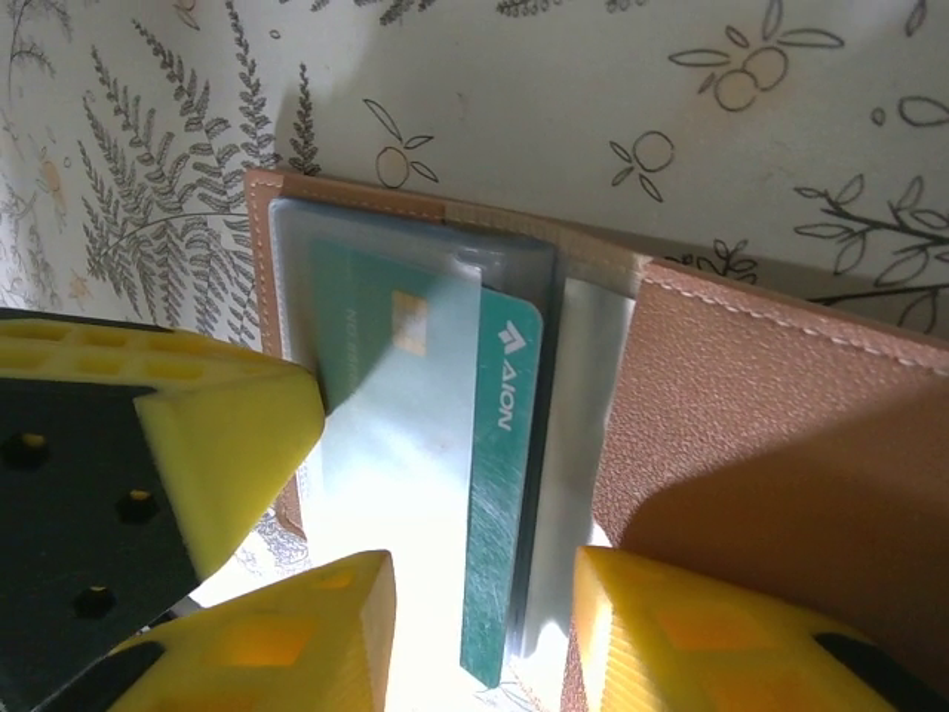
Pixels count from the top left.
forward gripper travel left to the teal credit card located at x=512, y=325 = 0.3 inches
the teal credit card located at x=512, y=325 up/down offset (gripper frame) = 1.6 inches up
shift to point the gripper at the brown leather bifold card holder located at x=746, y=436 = 1.2 inches right; 1.3 inches up
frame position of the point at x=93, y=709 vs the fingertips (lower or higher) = lower
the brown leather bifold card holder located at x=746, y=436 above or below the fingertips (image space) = above
